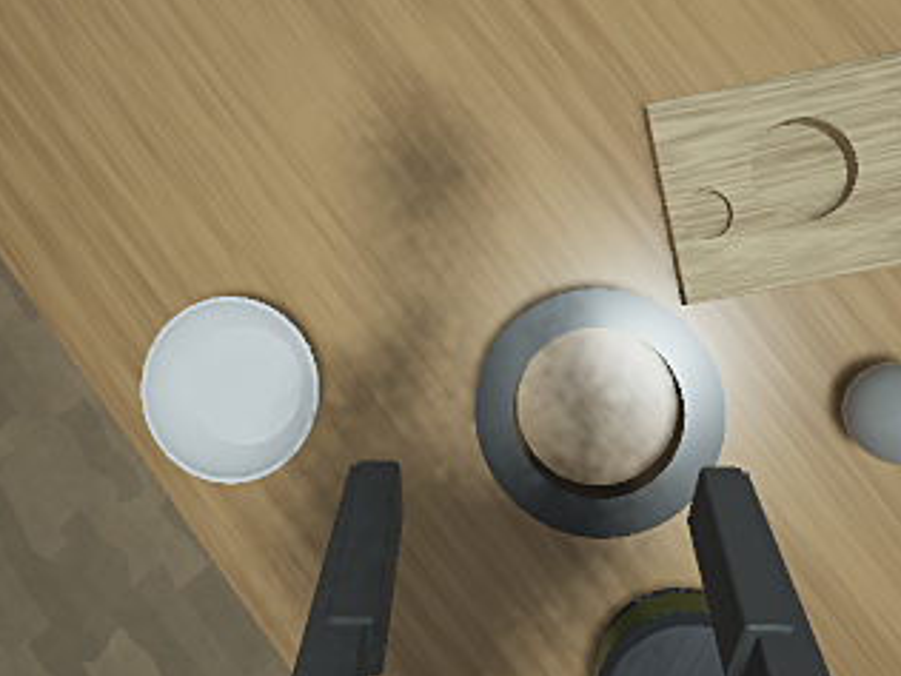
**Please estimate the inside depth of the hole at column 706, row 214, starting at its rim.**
0.8 cm

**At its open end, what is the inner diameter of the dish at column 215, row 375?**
8.4 cm

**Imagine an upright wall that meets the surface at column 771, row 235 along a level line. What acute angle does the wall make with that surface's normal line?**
0°

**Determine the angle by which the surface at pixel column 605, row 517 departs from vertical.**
90°

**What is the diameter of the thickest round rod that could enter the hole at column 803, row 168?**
4.6 cm

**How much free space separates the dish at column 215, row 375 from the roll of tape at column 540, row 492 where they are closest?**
7.4 cm

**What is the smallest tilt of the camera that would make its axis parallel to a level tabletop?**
80°

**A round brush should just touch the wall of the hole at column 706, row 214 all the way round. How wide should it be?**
2.3 cm

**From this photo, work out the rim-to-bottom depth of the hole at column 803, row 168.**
1.4 cm

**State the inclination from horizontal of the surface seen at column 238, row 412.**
0°

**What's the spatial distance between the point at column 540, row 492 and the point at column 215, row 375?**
17.1 cm

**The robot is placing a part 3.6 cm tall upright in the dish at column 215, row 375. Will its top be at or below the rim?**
no

